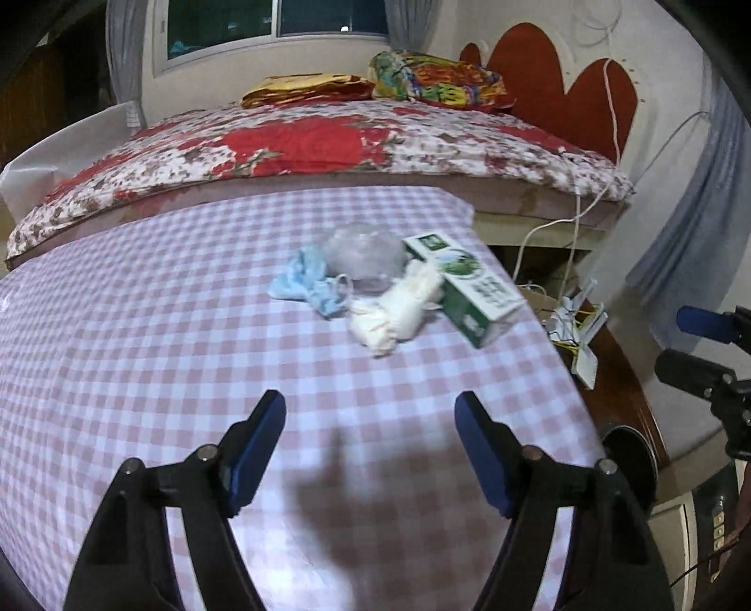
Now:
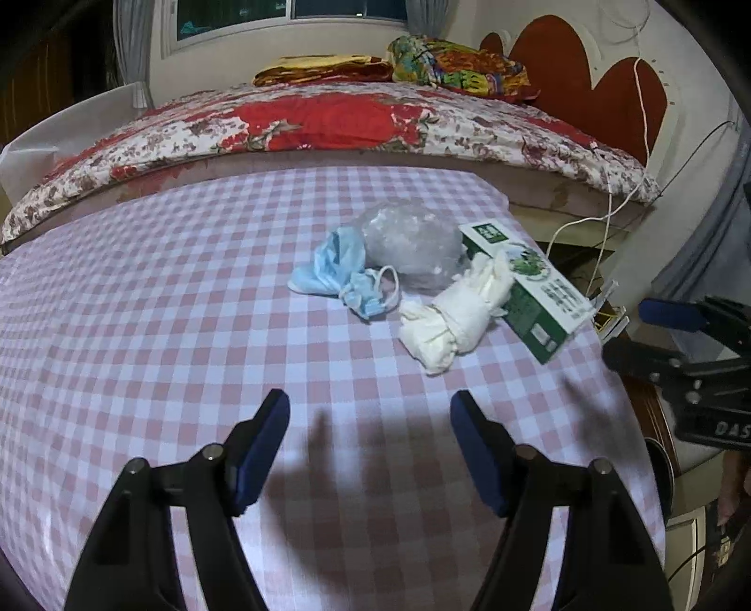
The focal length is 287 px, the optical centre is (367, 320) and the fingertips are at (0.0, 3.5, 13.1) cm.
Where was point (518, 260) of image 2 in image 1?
[453, 263]
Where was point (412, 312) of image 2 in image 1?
[360, 309]
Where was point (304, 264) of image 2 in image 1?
[281, 275]
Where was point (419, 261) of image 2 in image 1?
[367, 269]
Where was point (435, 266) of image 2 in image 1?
[381, 273]
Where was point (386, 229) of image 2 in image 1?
[340, 245]
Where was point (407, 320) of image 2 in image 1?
[356, 315]
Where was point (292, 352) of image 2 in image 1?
[270, 343]
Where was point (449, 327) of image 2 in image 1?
[388, 319]
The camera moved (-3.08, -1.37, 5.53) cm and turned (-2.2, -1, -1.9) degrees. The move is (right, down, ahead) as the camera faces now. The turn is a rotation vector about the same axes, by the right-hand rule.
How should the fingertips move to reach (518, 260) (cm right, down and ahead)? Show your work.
Match in image 1: (453, 263)
Lens distortion: too large to triangulate
Estimated depth ≈ 20.2 cm
Right of the camera ≈ 12.0 cm
Down from the camera ≈ -4.8 cm
Offset = (right, down, depth) - fingertips = (12.0, -4.8, 20.2) - (0.0, 3.5, 13.1) = (12.0, -8.3, 7.1) cm
Would the fingertips close on that exact spot? no
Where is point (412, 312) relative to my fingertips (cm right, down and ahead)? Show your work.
Match in image 1: (360, 309)
Lens distortion: small
Without the rotation = (360, 309) rotated by (2.2, 1, 1.9) degrees = (366, 298)
Shift in x = 366 - 412 = -46 px
Pixels from centre = 366 - 367 = -1 px
Depth = (focal length × move right - pixels from centre × move ahead) / shift = (287 × (-3.08) - (-1) × 5.53) / (-46) = (-883.96 - (-5.53)) / (-46) = -878.43 / (-46) = 19.1 cm
Right of the camera = (x - centre x) × depth / focal length = (412 - 367) × 19.1 / 287 = 3.0 cm
Down from the camera = (y - centre y) × depth / focal length = (312 - 320) × 19.1 / 287 = -0.5 cm
Offset = (right, down, depth) - fingertips = (3.0, -0.5, 19.1) - (0.0, 3.5, 13.1) = (3.0, -4.0, 6.0) cm
Would the fingertips close on that exact spot? no
